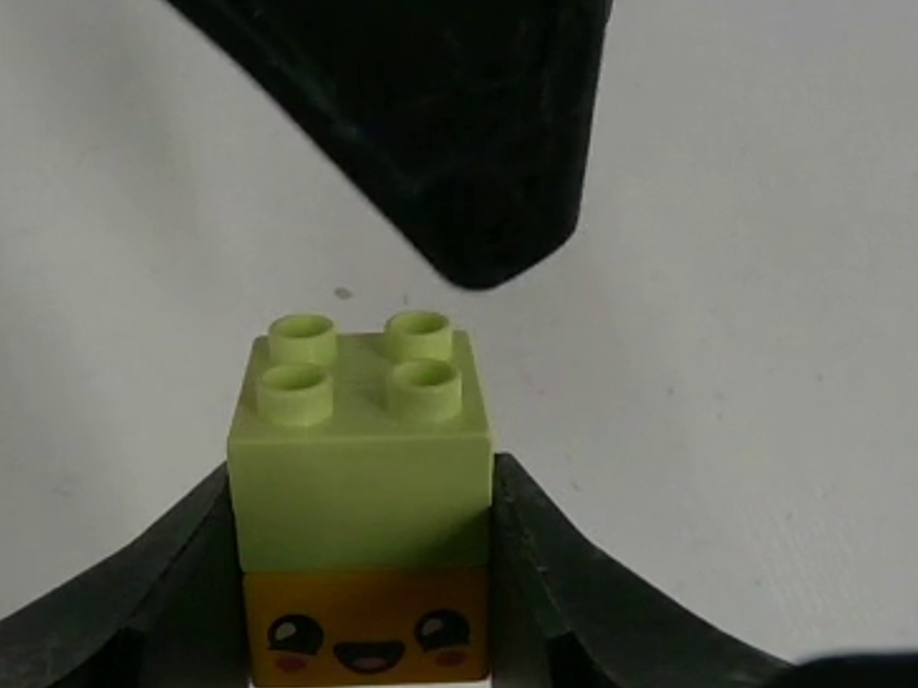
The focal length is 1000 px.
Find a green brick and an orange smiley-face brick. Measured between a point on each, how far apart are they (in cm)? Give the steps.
Green brick: at (361, 470), depth ~ 12.1 cm
Orange smiley-face brick: at (329, 628), depth ~ 12.9 cm
Gap in the image plane ~ 2.2 cm
Depth gap = 12.9 - 12.1 = 0.8 cm
Total distance = sqrt(gap in the image plane**2 + depth gap**2) = sqrt(2.2**2 + 0.8**2) = 2.3 cm
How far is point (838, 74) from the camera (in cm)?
42.4
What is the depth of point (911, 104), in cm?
42.8
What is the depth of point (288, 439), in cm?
11.9
